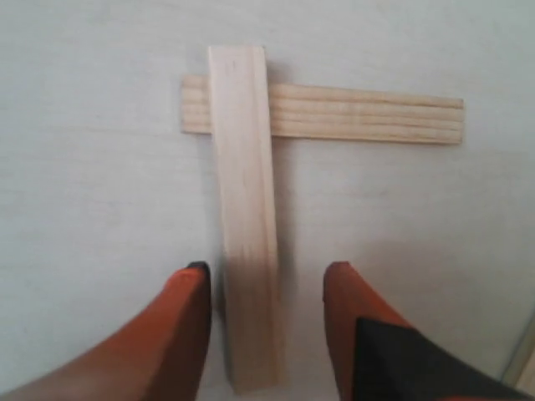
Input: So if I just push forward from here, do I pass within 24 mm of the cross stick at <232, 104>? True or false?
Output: False
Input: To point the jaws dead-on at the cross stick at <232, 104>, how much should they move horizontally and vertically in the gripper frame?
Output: 0.5 in to the left / 2.0 in up
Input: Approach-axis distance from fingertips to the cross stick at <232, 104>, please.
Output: 1.0 in
